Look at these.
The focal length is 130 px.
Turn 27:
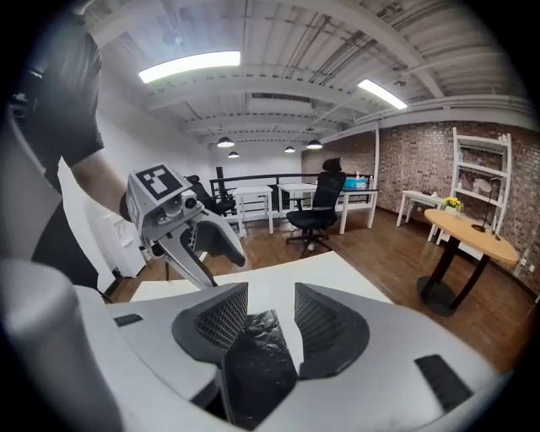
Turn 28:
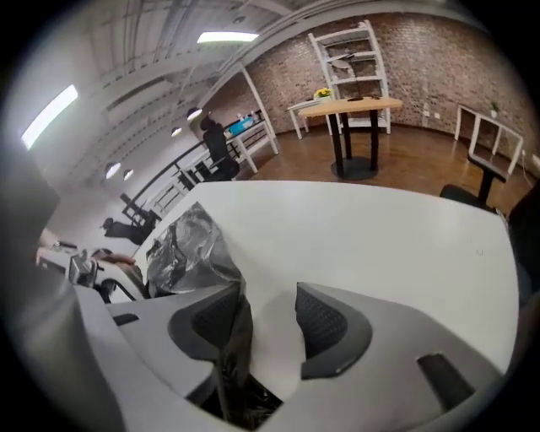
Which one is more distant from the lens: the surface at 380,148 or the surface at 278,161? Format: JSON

{"result": "surface at 278,161"}

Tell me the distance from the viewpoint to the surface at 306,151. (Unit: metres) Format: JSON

{"result_m": 2.11}

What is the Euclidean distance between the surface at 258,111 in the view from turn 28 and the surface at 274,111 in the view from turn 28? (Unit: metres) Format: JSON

{"result_m": 0.52}

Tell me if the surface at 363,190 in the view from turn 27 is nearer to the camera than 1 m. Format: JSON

{"result": false}

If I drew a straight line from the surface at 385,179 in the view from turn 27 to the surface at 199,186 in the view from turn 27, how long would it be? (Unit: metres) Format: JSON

{"result_m": 4.55}

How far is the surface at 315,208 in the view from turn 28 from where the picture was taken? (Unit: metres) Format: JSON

{"result_m": 0.17}

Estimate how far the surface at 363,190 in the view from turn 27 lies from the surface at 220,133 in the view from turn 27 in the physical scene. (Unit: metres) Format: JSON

{"result_m": 5.71}

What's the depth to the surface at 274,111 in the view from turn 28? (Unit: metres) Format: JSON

{"result_m": 3.09}

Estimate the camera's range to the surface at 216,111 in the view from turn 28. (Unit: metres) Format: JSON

{"result_m": 3.86}

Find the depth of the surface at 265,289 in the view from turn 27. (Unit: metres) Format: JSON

{"result_m": 0.28}

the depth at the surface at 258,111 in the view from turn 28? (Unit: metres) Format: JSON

{"result_m": 3.20}

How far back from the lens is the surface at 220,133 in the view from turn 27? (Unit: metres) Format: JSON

{"result_m": 4.69}

